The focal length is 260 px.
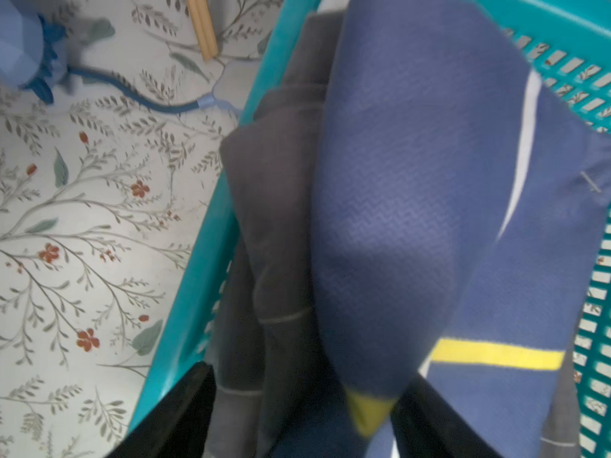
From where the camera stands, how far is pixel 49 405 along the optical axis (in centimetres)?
20.6

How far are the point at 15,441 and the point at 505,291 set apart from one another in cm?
36.5

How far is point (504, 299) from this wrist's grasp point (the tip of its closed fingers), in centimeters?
9.1

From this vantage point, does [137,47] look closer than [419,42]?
No

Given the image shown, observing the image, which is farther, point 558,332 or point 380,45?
point 558,332

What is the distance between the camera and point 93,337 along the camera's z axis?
210 millimetres

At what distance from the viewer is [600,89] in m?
0.16

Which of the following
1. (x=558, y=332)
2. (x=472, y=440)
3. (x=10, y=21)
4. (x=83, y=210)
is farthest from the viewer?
(x=83, y=210)

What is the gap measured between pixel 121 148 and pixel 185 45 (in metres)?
0.10

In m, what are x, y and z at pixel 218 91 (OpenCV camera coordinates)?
(-0.072, -0.106, 0.209)

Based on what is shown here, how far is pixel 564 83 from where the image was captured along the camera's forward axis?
0.16 meters

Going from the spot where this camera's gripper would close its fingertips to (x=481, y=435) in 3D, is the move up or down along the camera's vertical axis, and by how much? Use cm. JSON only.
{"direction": "down", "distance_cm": 3.3}

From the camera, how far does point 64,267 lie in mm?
210

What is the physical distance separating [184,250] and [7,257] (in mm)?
149

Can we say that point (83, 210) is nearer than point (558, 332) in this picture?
No

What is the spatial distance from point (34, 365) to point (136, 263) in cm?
11.5

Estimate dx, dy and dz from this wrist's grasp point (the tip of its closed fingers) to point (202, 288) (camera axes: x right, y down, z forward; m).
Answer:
(-0.044, -0.025, 0.020)

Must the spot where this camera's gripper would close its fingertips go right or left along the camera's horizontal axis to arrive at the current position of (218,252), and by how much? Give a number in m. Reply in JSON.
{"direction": "left", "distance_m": 0.037}

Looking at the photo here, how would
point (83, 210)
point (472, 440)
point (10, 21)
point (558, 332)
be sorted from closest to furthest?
point (472, 440)
point (558, 332)
point (10, 21)
point (83, 210)

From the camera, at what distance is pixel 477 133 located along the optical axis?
0.07 meters

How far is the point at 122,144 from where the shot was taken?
0.22 metres

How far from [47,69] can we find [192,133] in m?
0.10

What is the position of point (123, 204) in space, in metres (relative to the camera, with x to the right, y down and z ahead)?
(-0.156, -0.020, 0.215)

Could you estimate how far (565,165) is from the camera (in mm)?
115

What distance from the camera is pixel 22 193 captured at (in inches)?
8.27

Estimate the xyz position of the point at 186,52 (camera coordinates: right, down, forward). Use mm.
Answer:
(-105, -145, 222)
